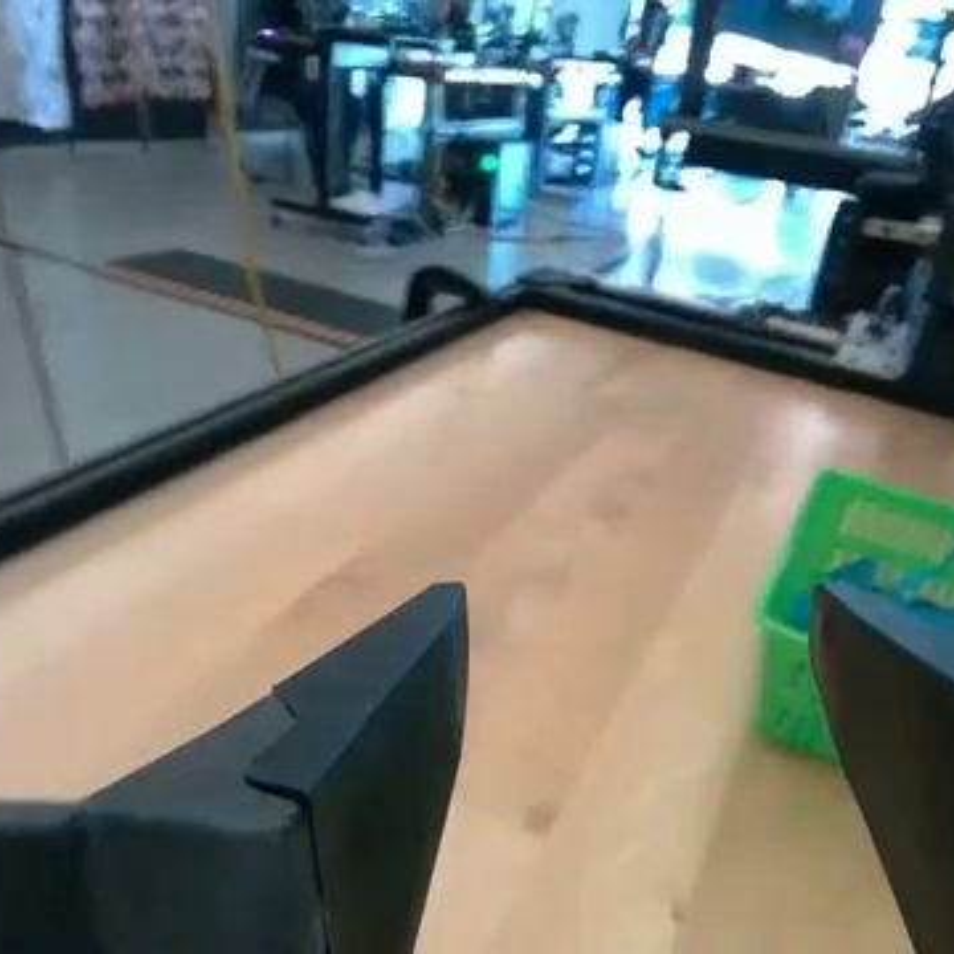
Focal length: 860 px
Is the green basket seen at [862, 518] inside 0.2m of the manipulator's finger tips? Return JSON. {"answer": false}
